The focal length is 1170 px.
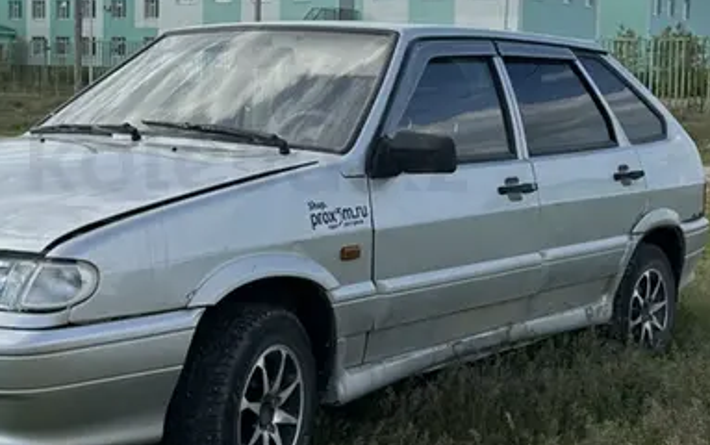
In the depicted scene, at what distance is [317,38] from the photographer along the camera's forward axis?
4.83 meters

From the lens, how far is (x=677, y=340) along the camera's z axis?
21.0ft

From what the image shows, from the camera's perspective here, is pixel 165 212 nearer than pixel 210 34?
Yes

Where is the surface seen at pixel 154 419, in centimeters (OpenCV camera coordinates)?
(-59, 58, 344)

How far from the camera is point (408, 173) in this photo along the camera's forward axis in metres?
4.27

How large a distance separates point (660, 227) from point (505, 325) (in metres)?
1.43

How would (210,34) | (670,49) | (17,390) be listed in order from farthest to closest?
(670,49)
(210,34)
(17,390)

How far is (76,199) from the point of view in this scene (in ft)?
11.5

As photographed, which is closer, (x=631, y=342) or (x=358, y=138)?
(x=358, y=138)

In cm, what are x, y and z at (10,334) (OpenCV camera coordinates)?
(-94, 31, 314)

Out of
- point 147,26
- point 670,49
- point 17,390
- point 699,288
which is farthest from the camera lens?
point 147,26

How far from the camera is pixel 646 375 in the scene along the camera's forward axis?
5.23m

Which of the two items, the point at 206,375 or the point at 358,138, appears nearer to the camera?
the point at 206,375

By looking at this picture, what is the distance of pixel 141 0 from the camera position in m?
63.0

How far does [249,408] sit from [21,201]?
38.1 inches

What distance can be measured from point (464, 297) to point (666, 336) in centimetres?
198

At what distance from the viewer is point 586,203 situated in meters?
5.38

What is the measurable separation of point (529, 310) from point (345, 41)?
1388 millimetres

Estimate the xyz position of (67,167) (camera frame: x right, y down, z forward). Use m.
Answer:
(-0.99, -0.19, 3.98)

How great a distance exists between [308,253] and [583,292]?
1987 mm

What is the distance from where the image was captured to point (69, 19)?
6584 centimetres

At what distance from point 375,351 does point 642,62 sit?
22.6m

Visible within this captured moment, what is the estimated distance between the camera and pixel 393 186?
4.28m
